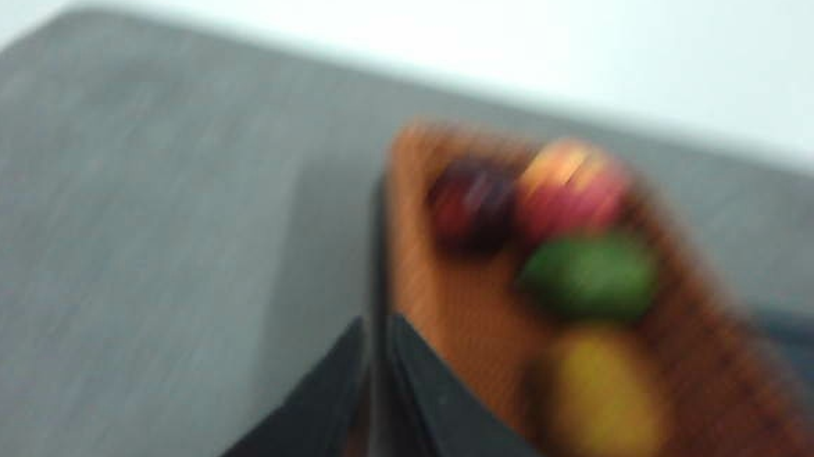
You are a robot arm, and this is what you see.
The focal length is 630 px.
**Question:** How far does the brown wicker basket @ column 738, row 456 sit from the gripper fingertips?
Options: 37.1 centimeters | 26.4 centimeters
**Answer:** 26.4 centimeters

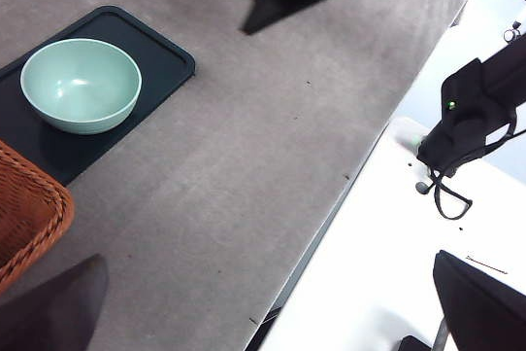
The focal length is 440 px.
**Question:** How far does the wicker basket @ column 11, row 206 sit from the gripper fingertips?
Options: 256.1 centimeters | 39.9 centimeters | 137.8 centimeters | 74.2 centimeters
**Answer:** 39.9 centimeters

